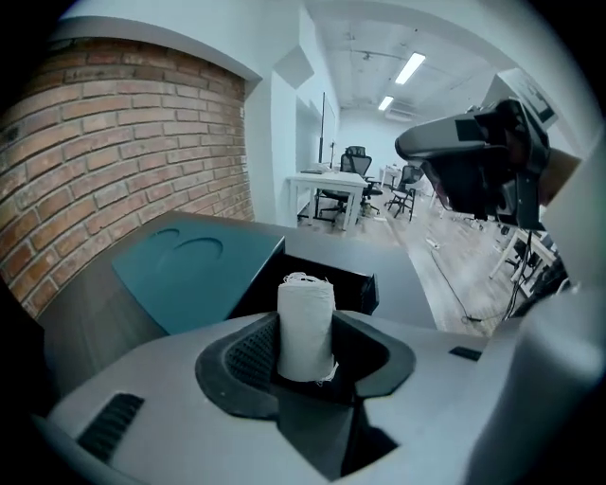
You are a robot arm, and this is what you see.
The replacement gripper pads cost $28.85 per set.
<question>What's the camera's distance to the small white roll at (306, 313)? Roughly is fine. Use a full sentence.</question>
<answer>The estimated depth of the small white roll at (306, 313) from the camera is 98 mm.</answer>
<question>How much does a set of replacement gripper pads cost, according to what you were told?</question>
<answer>$28.85 per set</answer>
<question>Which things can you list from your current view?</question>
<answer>I can see a white roll, a flat teal panel, a black container, a brick wall, a white desk, office chairs and ceiling lights.</answer>
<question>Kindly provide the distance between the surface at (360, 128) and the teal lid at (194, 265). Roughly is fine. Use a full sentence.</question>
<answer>The direct distance between the surface at (360, 128) and the teal lid at (194, 265) works out to 5678 mm.</answer>
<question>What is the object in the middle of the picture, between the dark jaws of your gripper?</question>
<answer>It is a white, roughly cylindrical roll that looks like gauze or bandage.</answer>
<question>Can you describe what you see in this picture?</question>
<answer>A gripper holds a white roll above a dark tabletop with a black container and a flat teal panel, in a bright office with a brick wall, desks and chairs.</answer>
